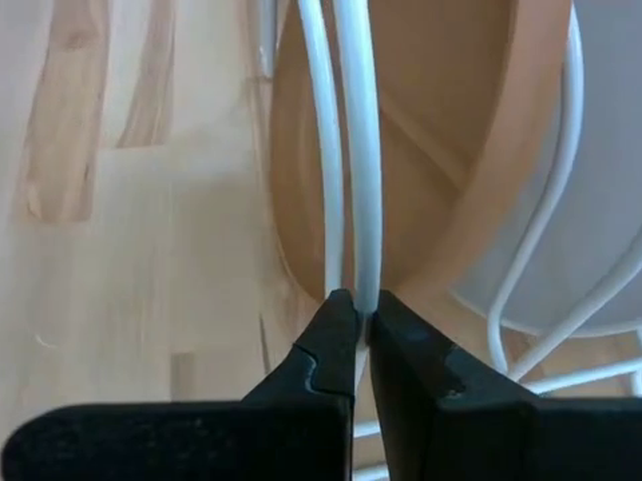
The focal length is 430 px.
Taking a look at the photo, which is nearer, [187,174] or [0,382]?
[0,382]

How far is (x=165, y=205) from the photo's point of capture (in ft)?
0.815

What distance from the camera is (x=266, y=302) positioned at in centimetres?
22.4

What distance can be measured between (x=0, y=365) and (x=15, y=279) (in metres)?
0.043

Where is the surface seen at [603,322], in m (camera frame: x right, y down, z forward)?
(0.097, 0.028, 0.146)

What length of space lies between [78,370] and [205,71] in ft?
0.658

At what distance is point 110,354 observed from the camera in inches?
8.28

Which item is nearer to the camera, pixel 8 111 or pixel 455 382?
pixel 455 382

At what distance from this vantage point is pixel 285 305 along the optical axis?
223 mm

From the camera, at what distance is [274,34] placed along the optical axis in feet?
1.030

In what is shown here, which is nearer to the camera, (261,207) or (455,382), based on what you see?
(455,382)

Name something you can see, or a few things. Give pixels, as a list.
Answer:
- tan plate [446,120]

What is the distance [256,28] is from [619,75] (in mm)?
255

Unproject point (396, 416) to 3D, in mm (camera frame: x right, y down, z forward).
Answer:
(14, 31, 78)

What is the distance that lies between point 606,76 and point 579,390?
0.148 metres

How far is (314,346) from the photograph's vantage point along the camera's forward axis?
7.5 centimetres

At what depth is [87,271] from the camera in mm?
229

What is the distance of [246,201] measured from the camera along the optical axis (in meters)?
0.251
